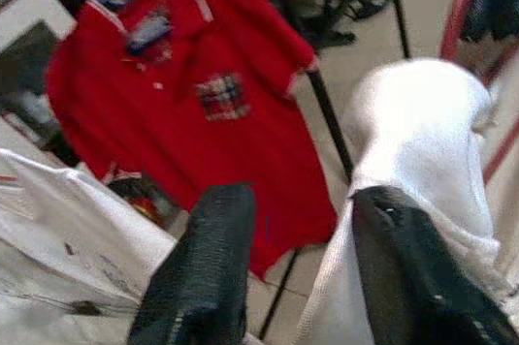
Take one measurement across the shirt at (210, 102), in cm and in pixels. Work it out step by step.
Actual span: about 55.7 cm
Opposite edges: (78, 22), (320, 169)
Span in pixels = sqrt((320 - 78)^2 + (169 - 22)^2) = 283 px
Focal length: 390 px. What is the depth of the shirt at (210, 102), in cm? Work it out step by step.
Depth = focal length * actual span / span in pixels = 390 * 55.7 / 283 = 76.8 cm
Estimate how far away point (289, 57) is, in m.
0.677
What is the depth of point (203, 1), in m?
0.591
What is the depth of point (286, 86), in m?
0.711
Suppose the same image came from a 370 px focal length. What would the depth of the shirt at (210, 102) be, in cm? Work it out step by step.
Depth = focal length * actual span / span in pixels = 370 * 55.7 / 283 = 72.8 cm
